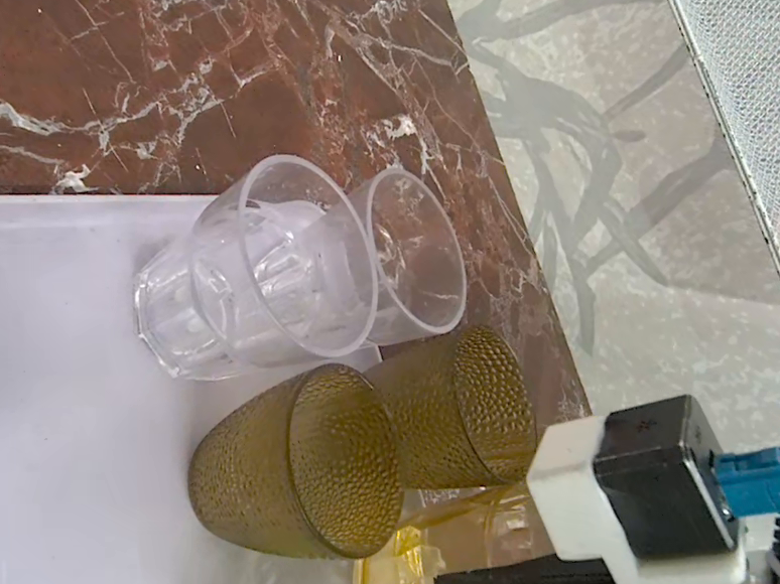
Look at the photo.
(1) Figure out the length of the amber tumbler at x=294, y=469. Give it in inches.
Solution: Approx. 3.6in
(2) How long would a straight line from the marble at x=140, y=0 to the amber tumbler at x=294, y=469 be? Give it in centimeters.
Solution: Approx. 27.1cm
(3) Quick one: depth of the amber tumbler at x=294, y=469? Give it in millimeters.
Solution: Approx. 255mm
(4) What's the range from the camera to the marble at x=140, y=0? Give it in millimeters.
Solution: Approx. 392mm
